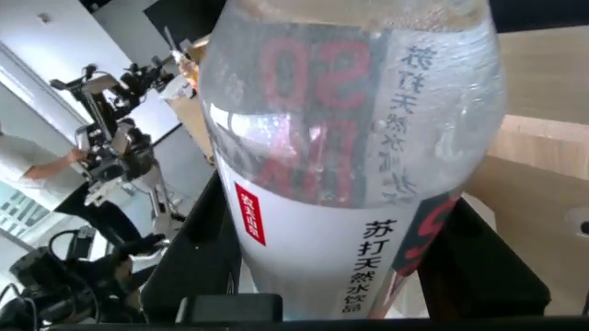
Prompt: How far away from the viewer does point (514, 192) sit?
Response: 58.4 cm

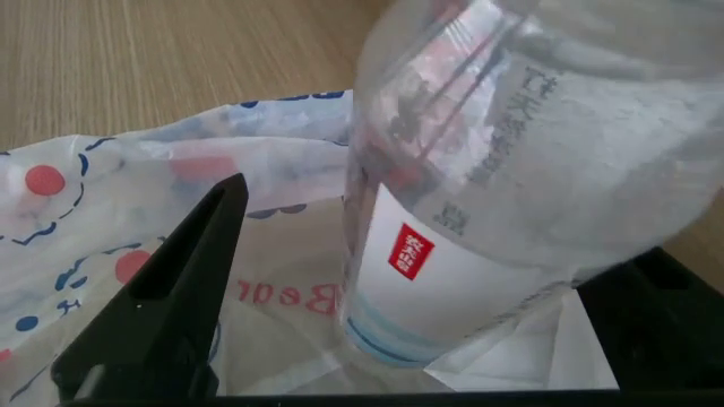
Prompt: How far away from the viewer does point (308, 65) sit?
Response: 27.4 cm

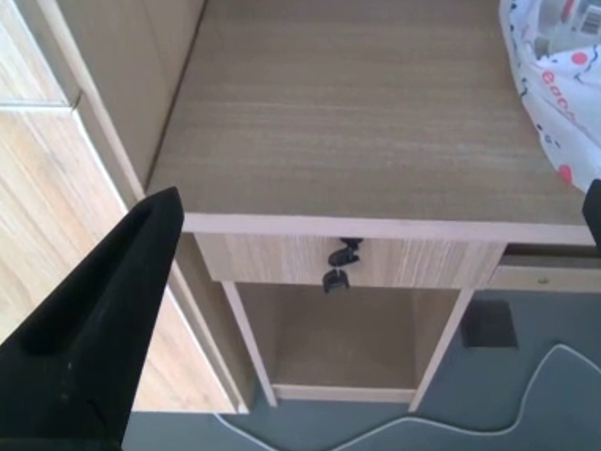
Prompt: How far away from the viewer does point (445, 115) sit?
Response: 48.9 cm

